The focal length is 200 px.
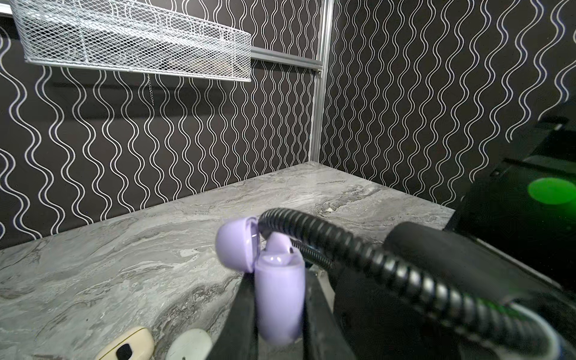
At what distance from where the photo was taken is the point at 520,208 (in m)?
0.110

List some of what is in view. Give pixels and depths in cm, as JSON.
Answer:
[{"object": "open lavender charging case", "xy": [279, 296], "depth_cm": 7.1}]

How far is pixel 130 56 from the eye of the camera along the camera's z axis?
1.200 ft

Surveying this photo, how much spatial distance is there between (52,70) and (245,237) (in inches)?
22.66

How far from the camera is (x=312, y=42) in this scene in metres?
0.843

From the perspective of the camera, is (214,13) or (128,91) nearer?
(128,91)

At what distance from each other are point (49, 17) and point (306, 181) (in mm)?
662

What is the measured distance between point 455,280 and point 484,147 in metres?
0.693

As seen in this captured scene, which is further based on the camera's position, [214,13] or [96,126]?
[214,13]

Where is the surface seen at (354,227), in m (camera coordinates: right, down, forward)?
(0.173, 0.135, 0.488)

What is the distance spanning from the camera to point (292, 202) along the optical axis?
58.5 centimetres

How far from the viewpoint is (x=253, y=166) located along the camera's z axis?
0.781 meters

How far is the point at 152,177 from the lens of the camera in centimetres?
55.5

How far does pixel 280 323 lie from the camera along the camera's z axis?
7.1cm

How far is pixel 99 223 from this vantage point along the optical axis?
45.5cm

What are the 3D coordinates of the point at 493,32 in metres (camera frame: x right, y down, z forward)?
(0.522, -0.312, 0.496)

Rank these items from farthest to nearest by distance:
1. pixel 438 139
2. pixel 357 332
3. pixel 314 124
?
pixel 314 124 > pixel 438 139 > pixel 357 332

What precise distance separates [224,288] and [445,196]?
2.275ft
